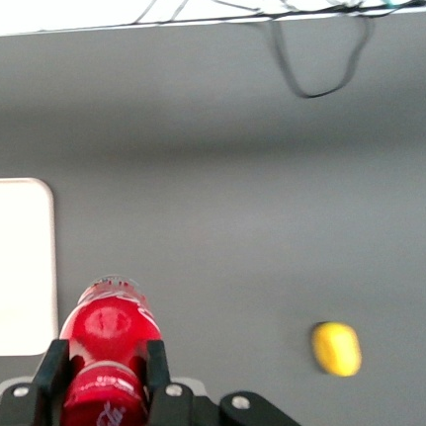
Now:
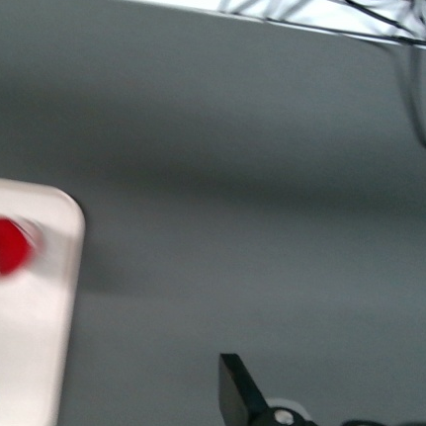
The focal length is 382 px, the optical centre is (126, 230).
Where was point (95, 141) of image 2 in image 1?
[49, 140]
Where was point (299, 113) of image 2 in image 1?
[195, 88]
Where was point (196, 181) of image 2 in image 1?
[126, 154]
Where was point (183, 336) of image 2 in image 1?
[136, 265]
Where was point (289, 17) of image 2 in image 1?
[176, 16]
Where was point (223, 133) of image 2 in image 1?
[140, 116]
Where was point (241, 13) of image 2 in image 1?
[139, 22]
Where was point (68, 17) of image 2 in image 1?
[14, 55]
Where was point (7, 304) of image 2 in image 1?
[12, 263]
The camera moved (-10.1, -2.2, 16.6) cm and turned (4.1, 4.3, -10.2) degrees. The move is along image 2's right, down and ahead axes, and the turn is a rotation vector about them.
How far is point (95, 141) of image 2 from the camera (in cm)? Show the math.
Match in image 1: (49, 140)
Lens distortion: small
Corrected for the turn = (49, 140) rotated by (-4.1, -4.3, 10.2) degrees = (35, 152)
Parallax in x = 35 - 95 = -60 px
Pixels from centre = 35 - 126 = -91 px
Depth = (focal length * move right - pixels from centre * move ahead) / parallax = (382 * (-10.1) - (-91) * 16.6) / (-60) = (-3858.2 - (-1510.6)) / (-60) = -2347.6 / (-60) = 39.1 cm
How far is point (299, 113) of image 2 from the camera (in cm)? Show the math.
Match in image 1: (195, 88)
Lens distortion: small
Corrected for the turn = (195, 88) rotated by (-4.1, -4.3, 10.2) degrees = (185, 131)
Parallax in x = 185 - 299 = -114 px
Pixels from centre = 185 - 126 = 59 px
Depth = (focal length * move right - pixels from centre * move ahead) / parallax = (382 * (-10.1) - 59 * 16.6) / (-114) = (-3858.2 - 979.4) / (-114) = -4837.6 / (-114) = 42.4 cm
